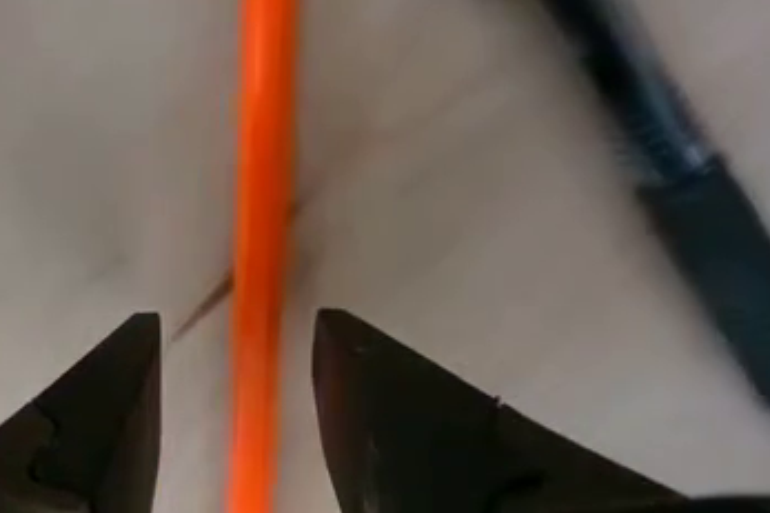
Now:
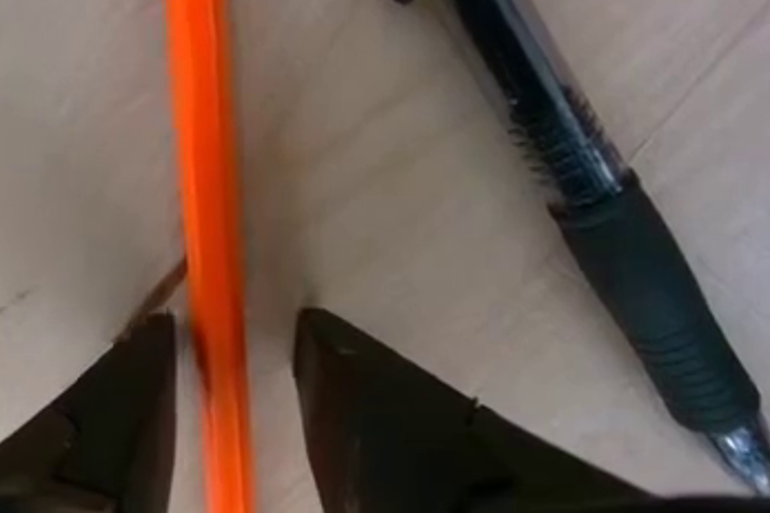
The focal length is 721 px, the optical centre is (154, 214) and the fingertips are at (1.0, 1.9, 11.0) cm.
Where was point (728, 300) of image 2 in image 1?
out of view
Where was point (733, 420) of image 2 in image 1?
out of view
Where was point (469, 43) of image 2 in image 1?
[554, 26]
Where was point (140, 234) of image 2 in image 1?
[223, 211]
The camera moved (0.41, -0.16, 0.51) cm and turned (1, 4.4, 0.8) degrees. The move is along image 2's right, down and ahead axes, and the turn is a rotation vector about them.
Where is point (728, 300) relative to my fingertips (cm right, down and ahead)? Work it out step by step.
Match in image 1: out of view, so can't triangulate
Estimated depth: about 10.1 cm
Right of the camera: about 8.2 cm
Down from the camera: about 1.2 cm
From the fingertips = (right, down, depth) - fingertips = (8.2, 1.2, 10.1) - (1.0, 1.9, 11.0) = (7.2, -0.7, -0.9) cm
Between the fingers? no
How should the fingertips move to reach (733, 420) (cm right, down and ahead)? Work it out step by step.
Match in image 1: out of view, so can't triangulate
Estimated depth: about 10.0 cm
Right of the camera = (x - centre x) * depth / focal length = (733 - 154) * 10.0 / 721 = 8.0 cm
Down from the camera = (y - centre y) * depth / focal length = (420 - 214) * 10.0 / 721 = 2.9 cm
From the fingertips = (right, down, depth) - fingertips = (8.0, 2.9, 10.0) - (1.0, 1.9, 11.0) = (7.0, 1.0, -1.0) cm
Between the fingers? no
